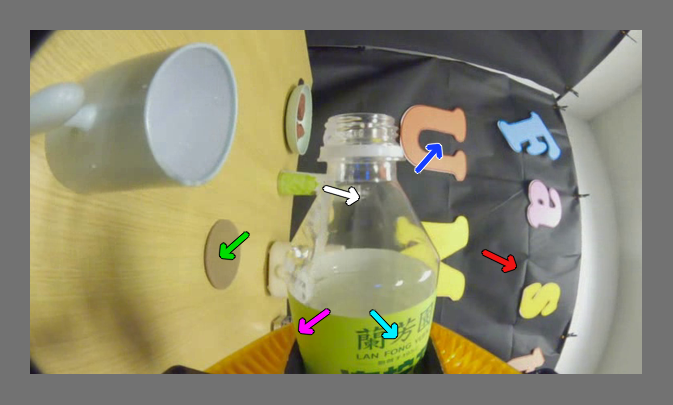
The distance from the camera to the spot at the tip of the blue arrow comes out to 0.881 meters.
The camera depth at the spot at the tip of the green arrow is 0.388 meters.
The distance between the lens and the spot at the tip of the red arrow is 0.825 meters.
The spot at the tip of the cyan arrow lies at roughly 0.079 meters from the camera.
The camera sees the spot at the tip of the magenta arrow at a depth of 0.092 meters.
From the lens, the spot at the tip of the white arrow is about 0.095 meters away.
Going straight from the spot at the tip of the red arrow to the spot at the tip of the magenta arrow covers 1.048 meters.
